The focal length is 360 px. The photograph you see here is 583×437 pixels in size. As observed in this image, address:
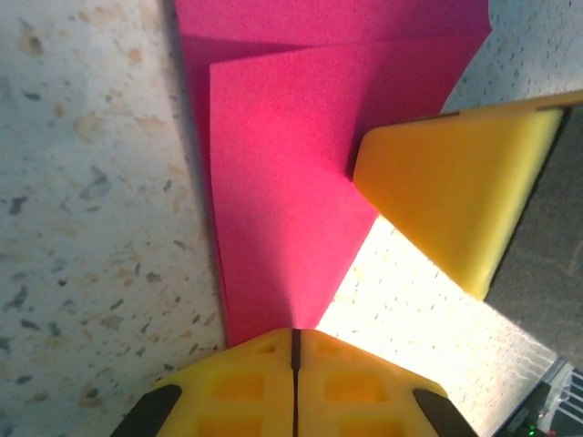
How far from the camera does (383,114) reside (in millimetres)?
88

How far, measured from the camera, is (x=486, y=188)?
0.06 m

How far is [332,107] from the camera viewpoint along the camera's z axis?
7.7 centimetres

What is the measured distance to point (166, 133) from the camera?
58 millimetres

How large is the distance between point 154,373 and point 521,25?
156 mm

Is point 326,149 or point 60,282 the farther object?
point 326,149

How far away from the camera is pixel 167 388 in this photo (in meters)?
0.06

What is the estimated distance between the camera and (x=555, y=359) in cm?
44.1

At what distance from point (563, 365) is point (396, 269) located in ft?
1.83

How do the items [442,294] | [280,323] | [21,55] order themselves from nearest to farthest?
1. [21,55]
2. [280,323]
3. [442,294]

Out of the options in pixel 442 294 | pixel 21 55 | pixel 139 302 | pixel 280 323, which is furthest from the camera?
pixel 442 294

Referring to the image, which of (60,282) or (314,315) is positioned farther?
(314,315)

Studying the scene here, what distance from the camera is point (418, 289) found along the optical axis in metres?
0.14

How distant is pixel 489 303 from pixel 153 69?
0.235 ft

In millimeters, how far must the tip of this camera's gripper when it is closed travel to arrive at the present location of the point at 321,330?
12

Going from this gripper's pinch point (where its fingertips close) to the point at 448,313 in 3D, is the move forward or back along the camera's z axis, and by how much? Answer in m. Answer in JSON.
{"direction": "forward", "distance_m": 0.069}

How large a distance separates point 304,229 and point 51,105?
54 millimetres

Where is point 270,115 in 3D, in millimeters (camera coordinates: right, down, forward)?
(-4, -20, 68)

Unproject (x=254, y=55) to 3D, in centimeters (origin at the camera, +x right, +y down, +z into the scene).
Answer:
(-0.6, -2.9, 6.2)

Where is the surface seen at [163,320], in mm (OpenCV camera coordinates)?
(-25, 20, 68)

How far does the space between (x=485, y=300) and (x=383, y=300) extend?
0.179ft

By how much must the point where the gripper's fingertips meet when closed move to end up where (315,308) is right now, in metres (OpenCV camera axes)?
(0.005, -0.010, 0.002)

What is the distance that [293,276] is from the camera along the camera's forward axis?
8.6cm

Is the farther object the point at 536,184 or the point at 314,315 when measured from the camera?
the point at 314,315

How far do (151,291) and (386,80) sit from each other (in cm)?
7.0

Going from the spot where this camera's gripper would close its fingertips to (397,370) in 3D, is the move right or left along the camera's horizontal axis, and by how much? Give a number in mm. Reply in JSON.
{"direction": "right", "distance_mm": 19}

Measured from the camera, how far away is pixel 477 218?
0.207 feet
